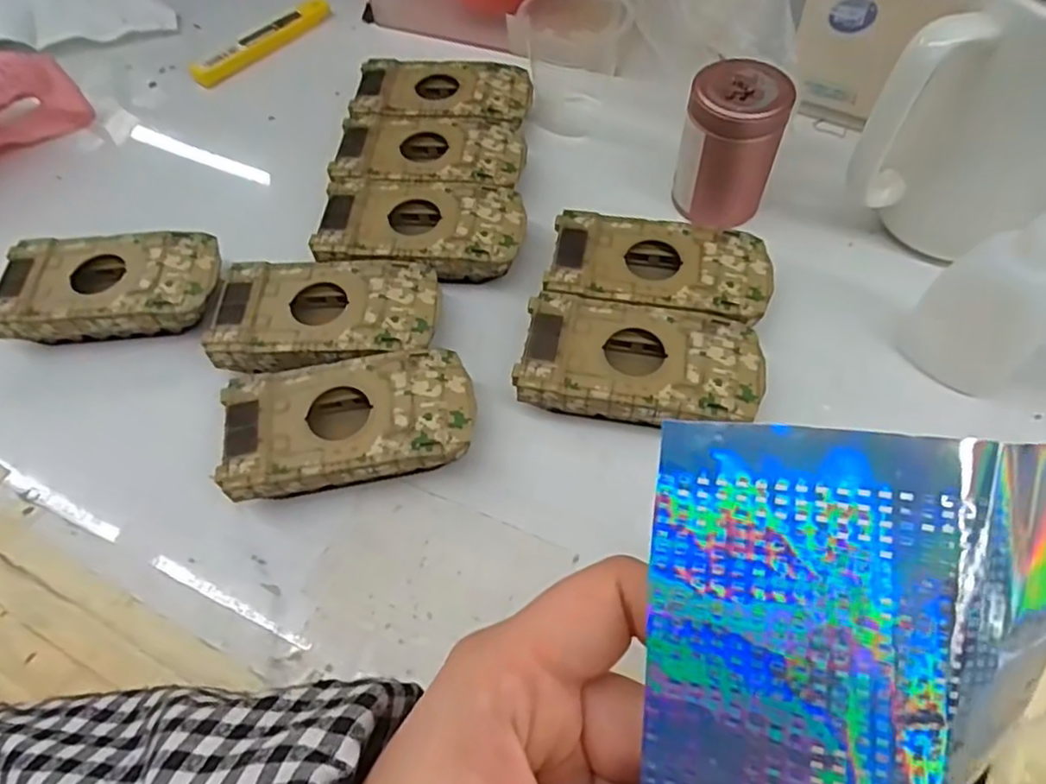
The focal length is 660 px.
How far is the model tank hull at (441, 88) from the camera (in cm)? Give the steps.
Endpoints: (357, 86), (532, 94)
Actual size ≈ 9.9 cm
Size in the image = √((532 - 357)² + (94 - 86)²) = 175 px
Depth = focal length × actual size / size in the image = 660 × 9.9 / 175 = 37.3 cm
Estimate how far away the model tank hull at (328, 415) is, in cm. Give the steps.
Endpoints: (223, 443), (476, 403)
Actual size ≈ 10.4 cm
Size in the image = √((476 - 223)² + (443 - 403)²) = 256 px
Depth = focal length × actual size / size in the image = 660 × 10.4 / 256 = 26.8 cm
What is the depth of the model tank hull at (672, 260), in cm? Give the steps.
Endpoints: (555, 246), (774, 282)
Actual size ≈ 10.2 cm
Size in the image = √((774 - 555)² + (282 - 246)²) = 222 px
Depth = focal length × actual size / size in the image = 660 × 10.2 / 222 = 30.3 cm
